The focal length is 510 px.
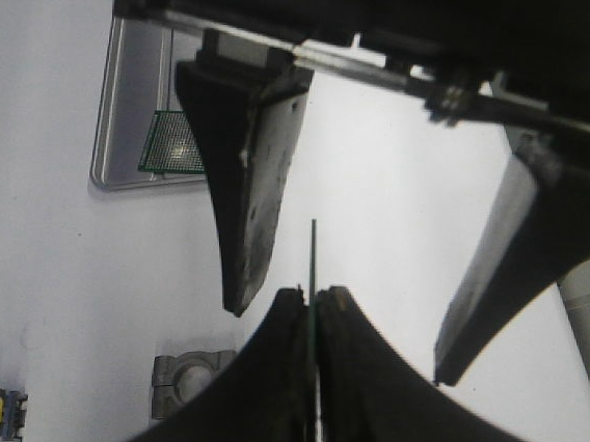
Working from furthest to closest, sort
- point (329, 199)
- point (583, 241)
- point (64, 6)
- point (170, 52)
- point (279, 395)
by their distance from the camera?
point (64, 6), point (170, 52), point (329, 199), point (583, 241), point (279, 395)

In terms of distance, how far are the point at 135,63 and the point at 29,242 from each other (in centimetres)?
18.0

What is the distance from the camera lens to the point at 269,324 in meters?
0.106

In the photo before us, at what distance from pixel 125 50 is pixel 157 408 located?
1.042 ft

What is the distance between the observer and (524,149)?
13.2cm

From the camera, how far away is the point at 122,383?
13.44 inches

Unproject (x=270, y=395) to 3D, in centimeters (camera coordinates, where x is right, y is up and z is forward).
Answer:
(-0.3, -2.5, 7.5)

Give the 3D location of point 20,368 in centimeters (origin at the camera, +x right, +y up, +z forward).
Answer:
(-18.4, -9.9, 35.3)

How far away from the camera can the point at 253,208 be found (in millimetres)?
134

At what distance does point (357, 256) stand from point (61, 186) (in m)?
0.243

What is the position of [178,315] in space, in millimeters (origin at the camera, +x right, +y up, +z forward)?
(-81, -65, 357)

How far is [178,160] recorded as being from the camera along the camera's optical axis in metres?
0.410

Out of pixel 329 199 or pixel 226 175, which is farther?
pixel 329 199

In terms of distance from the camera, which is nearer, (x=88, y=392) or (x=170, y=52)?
(x=88, y=392)

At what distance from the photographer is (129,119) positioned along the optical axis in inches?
17.09

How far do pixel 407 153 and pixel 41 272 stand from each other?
28.9 centimetres

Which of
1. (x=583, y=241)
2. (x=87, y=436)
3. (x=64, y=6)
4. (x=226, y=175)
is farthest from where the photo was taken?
(x=64, y=6)

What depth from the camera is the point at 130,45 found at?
473 millimetres

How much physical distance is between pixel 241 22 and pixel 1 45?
0.482 metres

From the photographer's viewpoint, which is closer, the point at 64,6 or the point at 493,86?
the point at 493,86

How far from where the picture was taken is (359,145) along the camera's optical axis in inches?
15.83

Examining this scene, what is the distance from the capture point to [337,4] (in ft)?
0.340

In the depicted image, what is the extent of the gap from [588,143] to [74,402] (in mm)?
340
